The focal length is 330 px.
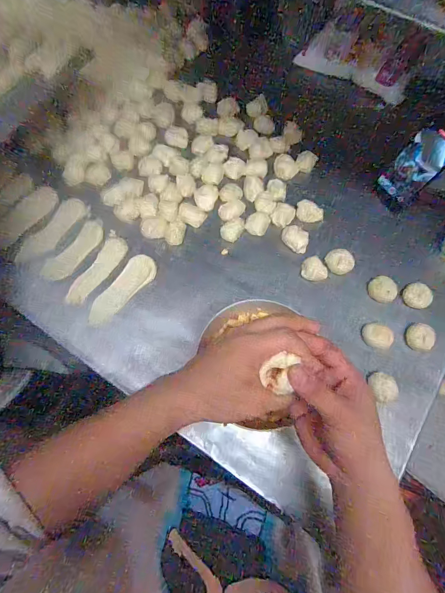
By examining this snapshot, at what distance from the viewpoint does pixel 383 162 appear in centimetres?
60.0

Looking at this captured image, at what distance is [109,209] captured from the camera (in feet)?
1.98

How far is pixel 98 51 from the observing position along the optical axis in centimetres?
70.5

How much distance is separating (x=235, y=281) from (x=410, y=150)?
0.38m

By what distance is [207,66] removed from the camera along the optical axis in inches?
28.34

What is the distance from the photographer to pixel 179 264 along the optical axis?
581mm

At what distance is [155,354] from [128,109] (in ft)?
1.69

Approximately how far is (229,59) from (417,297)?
65.1 centimetres

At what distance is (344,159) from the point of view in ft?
2.10

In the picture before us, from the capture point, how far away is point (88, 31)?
2.378 feet

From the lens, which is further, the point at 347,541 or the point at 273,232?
the point at 273,232

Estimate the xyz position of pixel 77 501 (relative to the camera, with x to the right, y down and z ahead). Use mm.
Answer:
(-132, 185, 297)

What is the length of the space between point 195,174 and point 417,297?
17.93 inches

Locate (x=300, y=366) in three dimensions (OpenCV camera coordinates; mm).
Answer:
(73, 66, 308)

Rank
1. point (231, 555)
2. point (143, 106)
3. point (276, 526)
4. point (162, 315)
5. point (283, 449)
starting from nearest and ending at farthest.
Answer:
1. point (231, 555)
2. point (276, 526)
3. point (283, 449)
4. point (162, 315)
5. point (143, 106)

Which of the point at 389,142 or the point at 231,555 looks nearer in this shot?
the point at 231,555

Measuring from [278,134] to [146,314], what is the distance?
0.46m

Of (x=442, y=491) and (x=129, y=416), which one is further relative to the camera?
(x=442, y=491)

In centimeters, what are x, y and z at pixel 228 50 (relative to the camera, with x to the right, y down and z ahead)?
(1.2, -56.0, 73.2)

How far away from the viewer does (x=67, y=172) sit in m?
0.61

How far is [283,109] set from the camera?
686 millimetres

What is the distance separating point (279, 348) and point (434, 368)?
36.7 cm

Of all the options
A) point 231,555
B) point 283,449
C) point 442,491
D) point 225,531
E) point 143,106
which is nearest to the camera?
point 231,555
